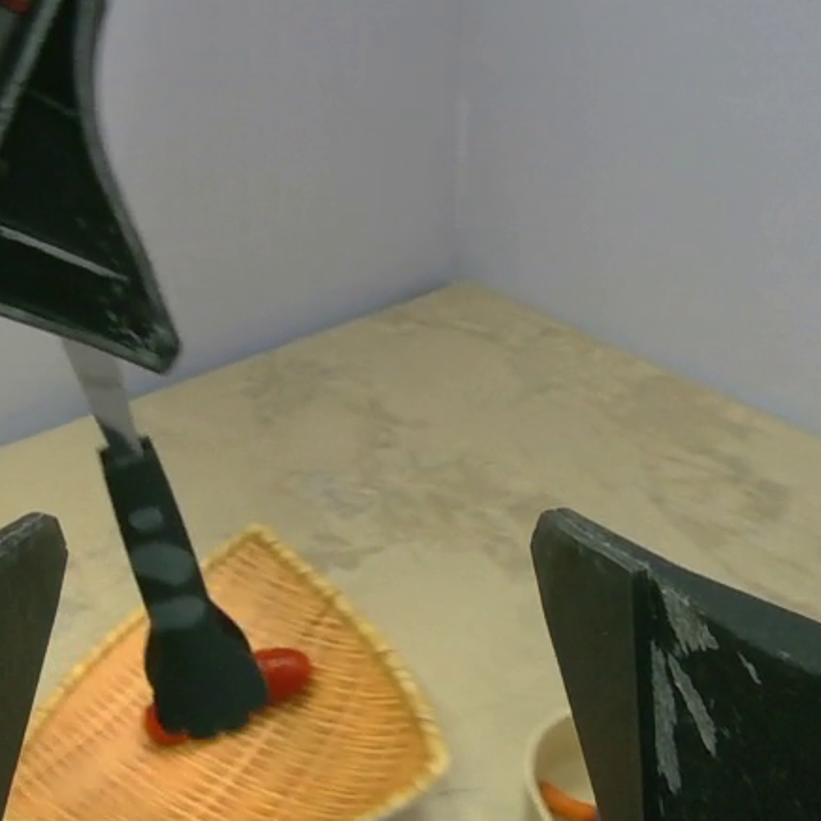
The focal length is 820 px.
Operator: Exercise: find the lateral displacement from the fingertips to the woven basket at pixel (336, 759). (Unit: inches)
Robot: 0.6 inches to the right, roughly.
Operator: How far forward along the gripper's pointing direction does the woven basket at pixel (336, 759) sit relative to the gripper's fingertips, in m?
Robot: 0.062 meters in the pointing direction.
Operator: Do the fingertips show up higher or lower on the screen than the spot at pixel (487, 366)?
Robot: The fingertips are lower in the image.
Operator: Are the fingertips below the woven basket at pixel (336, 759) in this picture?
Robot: No.
